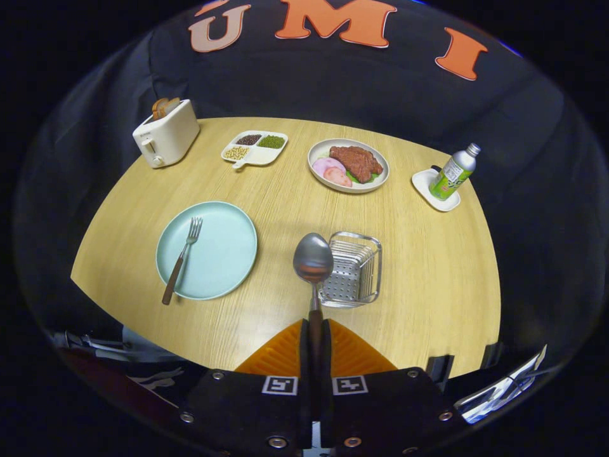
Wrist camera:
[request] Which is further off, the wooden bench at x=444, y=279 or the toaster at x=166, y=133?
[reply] the toaster
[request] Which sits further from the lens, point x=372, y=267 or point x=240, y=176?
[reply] point x=240, y=176
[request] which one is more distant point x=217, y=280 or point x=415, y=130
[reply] point x=415, y=130
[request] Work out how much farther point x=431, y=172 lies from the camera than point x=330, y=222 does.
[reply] 9.1 cm
